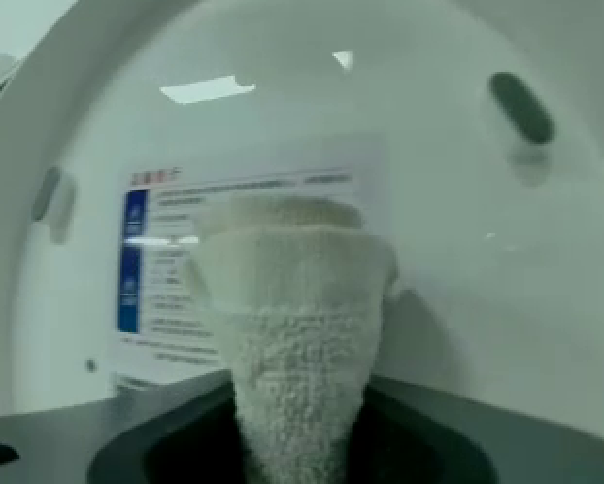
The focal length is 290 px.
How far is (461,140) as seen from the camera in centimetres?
12.1

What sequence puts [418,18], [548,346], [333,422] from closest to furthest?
[333,422] → [548,346] → [418,18]

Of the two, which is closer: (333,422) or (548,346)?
(333,422)

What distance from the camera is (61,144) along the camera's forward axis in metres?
0.163

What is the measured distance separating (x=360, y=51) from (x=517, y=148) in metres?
0.092

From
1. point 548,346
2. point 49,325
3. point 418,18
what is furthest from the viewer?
point 49,325

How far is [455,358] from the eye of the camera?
0.112 m

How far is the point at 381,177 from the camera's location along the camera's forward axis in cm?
12.7

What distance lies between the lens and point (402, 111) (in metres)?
0.129

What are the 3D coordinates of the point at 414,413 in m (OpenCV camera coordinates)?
(0.030, 0.046, 0.070)

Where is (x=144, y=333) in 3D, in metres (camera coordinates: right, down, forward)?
(-0.082, 0.049, 0.141)

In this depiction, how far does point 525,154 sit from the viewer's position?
11.2cm

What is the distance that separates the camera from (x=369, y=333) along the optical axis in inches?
3.20

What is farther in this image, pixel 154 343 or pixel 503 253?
pixel 154 343

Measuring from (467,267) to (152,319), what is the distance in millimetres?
152

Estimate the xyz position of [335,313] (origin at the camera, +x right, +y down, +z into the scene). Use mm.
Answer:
(9, 19, 76)

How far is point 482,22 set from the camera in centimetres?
12.3

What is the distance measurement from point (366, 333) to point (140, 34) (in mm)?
234

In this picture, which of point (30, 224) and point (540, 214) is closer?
point (540, 214)

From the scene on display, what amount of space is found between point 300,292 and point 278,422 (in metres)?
0.036

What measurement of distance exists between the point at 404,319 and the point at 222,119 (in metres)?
0.134

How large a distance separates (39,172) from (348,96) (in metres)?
0.206

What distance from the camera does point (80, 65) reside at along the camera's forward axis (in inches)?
6.12
